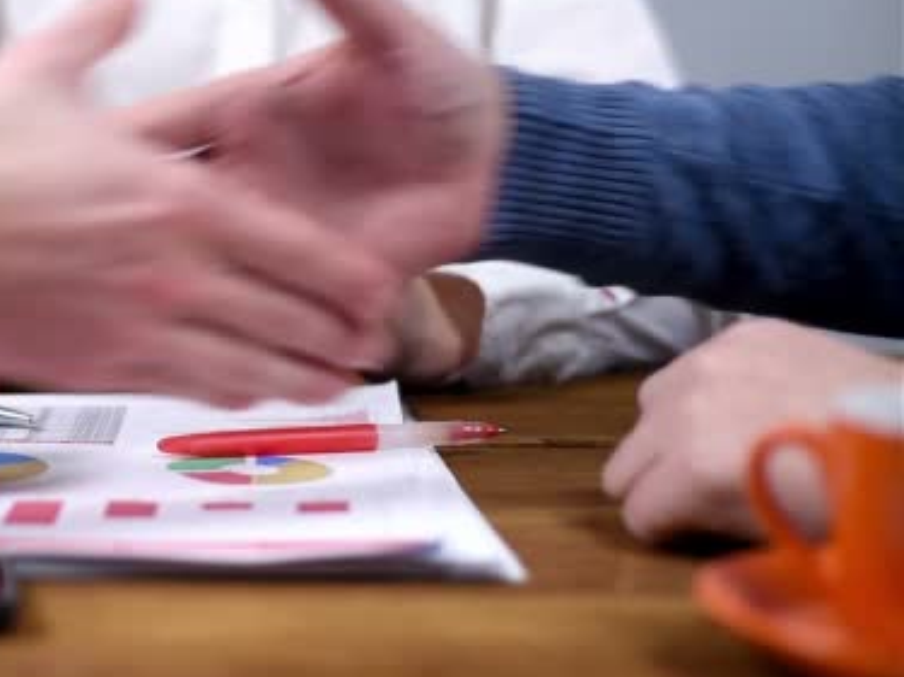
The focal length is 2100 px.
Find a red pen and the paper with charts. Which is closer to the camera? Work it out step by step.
Red pen: pixel (326, 439), depth ≈ 87.5 cm
Paper with charts: pixel (174, 499), depth ≈ 77.9 cm
Depths: 77.9 < 87.5
Closer: paper with charts
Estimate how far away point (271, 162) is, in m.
0.861
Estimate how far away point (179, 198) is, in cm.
65.9
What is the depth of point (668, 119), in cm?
93.8
